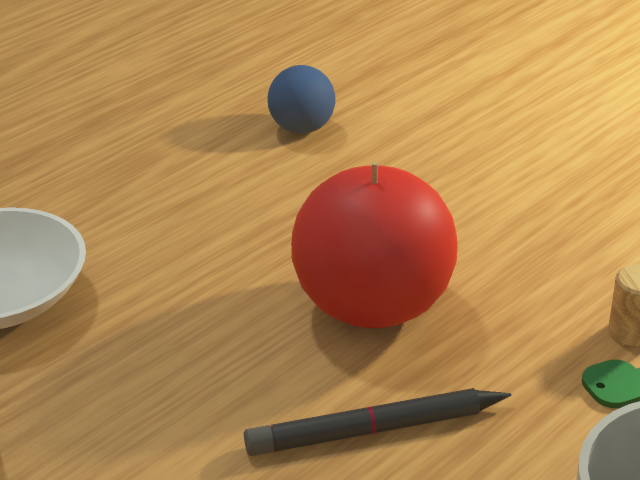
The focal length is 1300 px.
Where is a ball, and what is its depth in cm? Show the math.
Position in the image: (301, 99)
Edge pixels: (290, 67), (312, 131)
Span in pixels = √((312 - 290)² + (131 - 67)²) = 68 px
Actual span ≈ 3.9 cm
Depth = focal length · actual span / span in pixels = 1300 · 3.9 / 68 = 74.6 cm
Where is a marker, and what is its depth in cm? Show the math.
Position in the image: (368, 420)
Edge pixels: (245, 443), (510, 394)
Span in pixels = √((510 - 245)² + (443 - 394)²) = 269 px
Actual span ≈ 11.9 cm
Depth = focal length · actual span / span in pixels = 1300 · 11.9 / 269 = 57.5 cm
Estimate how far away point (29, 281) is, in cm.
65.0
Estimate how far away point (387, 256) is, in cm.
57.6
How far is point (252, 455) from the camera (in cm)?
55.2
